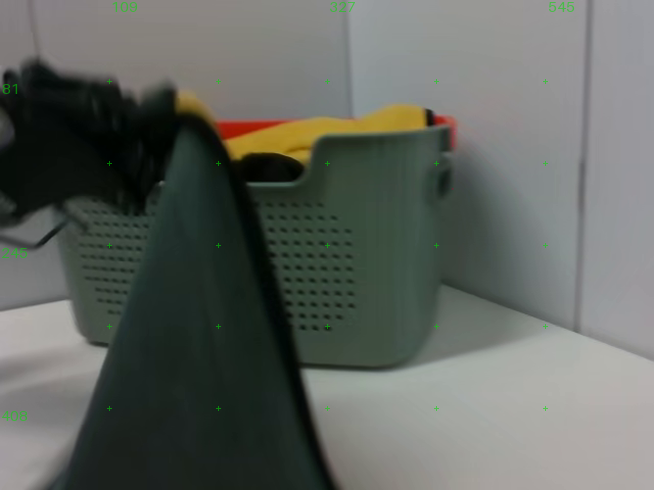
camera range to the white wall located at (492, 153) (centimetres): 63.7
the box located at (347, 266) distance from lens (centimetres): 48.4
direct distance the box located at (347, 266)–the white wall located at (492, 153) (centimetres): 24.2
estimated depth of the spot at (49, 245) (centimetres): 69.9
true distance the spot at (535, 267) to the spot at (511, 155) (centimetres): 11.4
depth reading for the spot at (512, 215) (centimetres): 62.7
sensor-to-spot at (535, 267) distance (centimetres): 61.1
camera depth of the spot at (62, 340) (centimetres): 60.6
